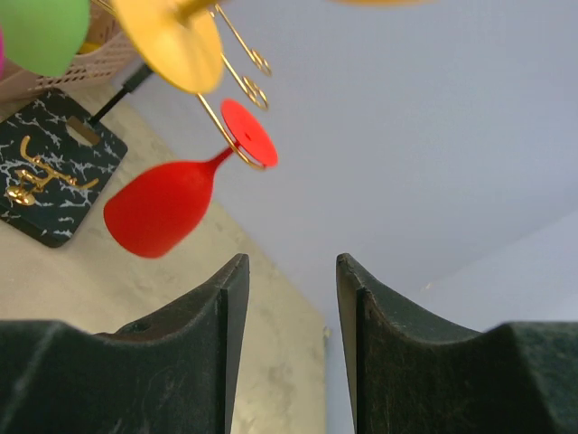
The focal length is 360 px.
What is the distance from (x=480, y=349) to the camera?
41mm

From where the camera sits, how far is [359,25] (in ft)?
2.173

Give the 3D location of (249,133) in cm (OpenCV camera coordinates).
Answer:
(-4.4, -8.5, 34.1)

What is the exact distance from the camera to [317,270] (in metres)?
0.921

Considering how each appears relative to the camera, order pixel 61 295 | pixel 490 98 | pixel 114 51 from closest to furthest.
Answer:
pixel 61 295, pixel 114 51, pixel 490 98

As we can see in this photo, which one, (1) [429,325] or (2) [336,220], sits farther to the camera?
(2) [336,220]

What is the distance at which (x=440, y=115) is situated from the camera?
730mm

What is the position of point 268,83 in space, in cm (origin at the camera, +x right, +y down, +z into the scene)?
(-5.4, -28.1, 71.9)

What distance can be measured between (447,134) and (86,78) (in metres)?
0.708

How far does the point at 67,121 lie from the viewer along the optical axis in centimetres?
53.7

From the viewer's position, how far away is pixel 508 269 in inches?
30.80

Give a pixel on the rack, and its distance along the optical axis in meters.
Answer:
(213, 117), 0.303 meters

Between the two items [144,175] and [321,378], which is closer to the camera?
[144,175]

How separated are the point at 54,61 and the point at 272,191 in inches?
19.50

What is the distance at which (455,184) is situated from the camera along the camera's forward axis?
2.618 feet

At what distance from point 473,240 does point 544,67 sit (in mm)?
391

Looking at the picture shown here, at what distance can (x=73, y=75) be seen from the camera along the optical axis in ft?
1.889

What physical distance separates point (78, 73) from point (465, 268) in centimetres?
90.9
